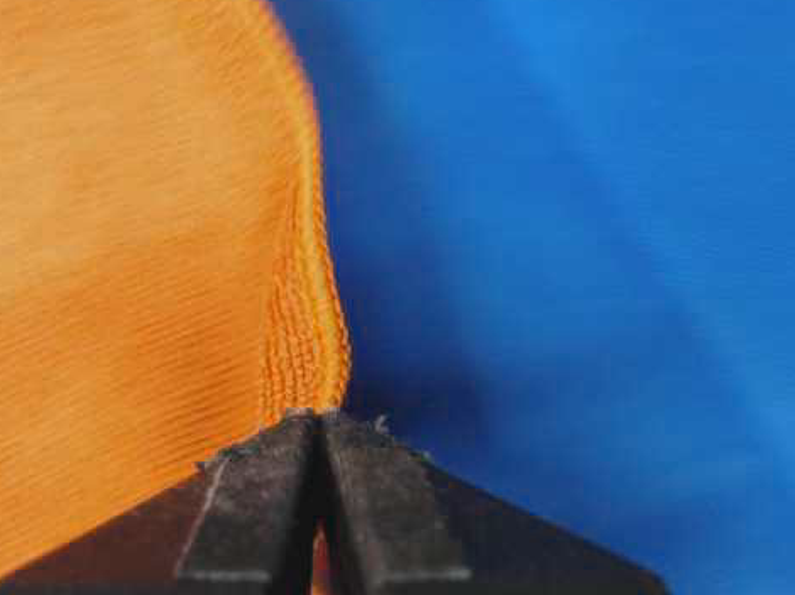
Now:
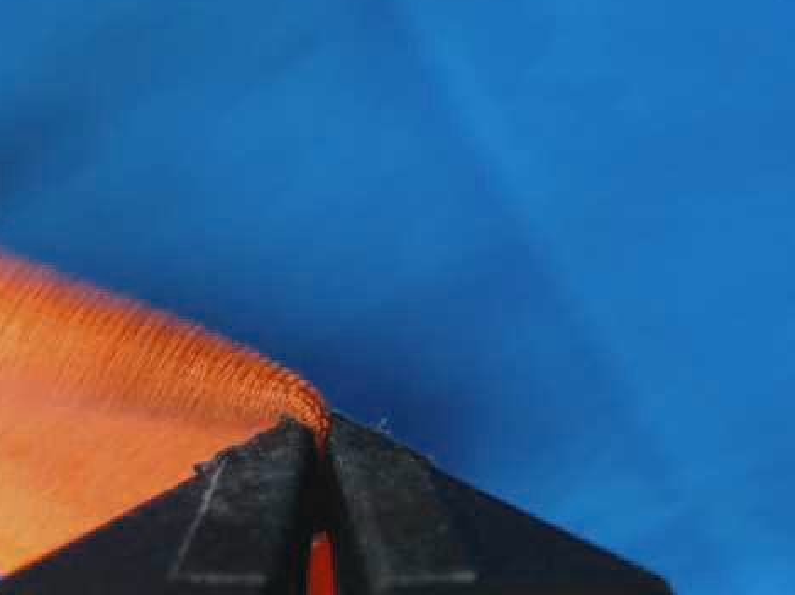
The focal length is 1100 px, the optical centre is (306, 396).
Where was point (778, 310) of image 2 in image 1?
out of view
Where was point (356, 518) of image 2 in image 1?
on the gripper
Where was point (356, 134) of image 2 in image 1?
out of view
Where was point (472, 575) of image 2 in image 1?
on the gripper
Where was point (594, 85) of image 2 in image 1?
out of view
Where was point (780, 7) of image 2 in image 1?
out of view
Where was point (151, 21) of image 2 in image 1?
out of view
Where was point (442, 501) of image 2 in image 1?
on the gripper
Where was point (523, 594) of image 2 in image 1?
on the gripper
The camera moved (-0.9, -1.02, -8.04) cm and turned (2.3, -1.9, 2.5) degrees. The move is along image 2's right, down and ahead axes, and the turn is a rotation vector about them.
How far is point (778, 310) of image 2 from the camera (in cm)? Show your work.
In image 1: out of view, so can't triangulate
Depth: about 27.9 cm
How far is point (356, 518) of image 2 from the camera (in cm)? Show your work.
In image 1: it moves with the camera, so can't triangulate
Depth: about 10.9 cm
